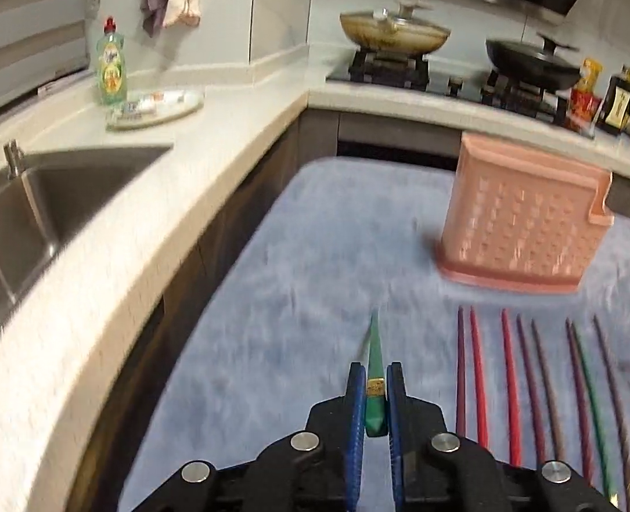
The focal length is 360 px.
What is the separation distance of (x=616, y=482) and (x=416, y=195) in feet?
1.465

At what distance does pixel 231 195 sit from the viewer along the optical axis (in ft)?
1.596

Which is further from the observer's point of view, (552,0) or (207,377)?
(552,0)

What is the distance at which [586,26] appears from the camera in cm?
85.9

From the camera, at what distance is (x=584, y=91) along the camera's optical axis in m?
0.922

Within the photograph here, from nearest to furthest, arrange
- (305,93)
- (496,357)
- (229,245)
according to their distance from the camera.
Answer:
1. (496,357)
2. (229,245)
3. (305,93)

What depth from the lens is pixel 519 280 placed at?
1.141 feet

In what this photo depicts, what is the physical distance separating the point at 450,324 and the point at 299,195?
283 mm

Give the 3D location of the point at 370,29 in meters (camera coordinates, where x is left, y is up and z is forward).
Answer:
(-0.116, 0.588, 0.785)

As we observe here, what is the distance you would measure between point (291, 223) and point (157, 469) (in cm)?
31.9

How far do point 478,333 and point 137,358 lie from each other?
0.308 metres

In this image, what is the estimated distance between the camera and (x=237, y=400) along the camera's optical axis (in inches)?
10.25

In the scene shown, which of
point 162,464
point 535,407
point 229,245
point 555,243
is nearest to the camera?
point 162,464

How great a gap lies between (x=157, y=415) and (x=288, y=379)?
0.114 m

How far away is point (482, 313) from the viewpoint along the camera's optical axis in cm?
32.5

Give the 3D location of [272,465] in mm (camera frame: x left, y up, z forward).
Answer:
(10, -43, 65)

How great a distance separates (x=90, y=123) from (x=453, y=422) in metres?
0.811

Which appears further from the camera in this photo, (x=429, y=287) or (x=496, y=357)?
(x=429, y=287)

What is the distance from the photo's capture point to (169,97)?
65.8 centimetres

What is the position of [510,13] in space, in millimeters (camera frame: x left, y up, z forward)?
(-658, 914, 939)

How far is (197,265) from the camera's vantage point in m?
0.413

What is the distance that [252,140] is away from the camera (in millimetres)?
487

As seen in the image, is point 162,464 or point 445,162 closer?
point 162,464
